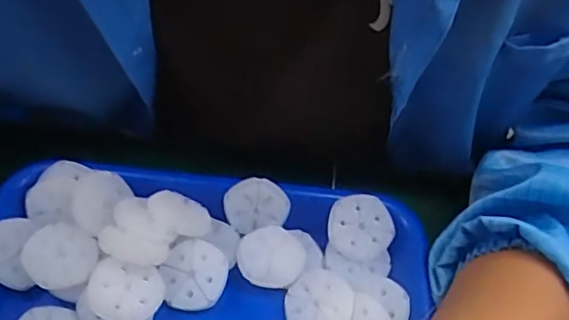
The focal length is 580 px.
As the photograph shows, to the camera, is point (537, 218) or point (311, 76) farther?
point (311, 76)

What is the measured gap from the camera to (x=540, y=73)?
0.986 ft

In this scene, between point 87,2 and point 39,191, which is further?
point 39,191

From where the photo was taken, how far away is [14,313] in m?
0.311

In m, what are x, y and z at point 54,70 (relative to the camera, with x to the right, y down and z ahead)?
(-0.128, -0.050, 0.325)

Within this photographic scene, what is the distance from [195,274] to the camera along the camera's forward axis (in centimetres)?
31.9

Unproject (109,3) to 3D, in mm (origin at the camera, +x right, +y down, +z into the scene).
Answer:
(-83, -75, 278)

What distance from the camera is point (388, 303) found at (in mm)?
316

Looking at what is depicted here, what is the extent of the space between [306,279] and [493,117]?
0.460 ft

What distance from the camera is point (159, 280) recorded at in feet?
1.036

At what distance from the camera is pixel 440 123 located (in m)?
0.333

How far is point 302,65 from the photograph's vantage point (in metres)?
0.332

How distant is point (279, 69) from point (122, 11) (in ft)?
0.313

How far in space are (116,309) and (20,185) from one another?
9.8 centimetres

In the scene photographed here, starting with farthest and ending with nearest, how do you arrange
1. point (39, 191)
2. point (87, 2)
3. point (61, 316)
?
point (39, 191) → point (61, 316) → point (87, 2)

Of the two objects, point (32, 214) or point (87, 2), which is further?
point (32, 214)

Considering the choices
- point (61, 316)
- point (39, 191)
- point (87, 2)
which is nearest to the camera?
point (87, 2)

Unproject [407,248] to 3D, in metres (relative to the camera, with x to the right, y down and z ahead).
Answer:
(0.071, 0.051, 0.337)

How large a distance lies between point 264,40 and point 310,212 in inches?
4.14

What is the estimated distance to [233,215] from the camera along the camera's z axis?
349 millimetres

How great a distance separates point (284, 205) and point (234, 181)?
1.28 inches

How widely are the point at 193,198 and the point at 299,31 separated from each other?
11.7cm

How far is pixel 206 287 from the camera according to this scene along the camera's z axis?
0.317 metres
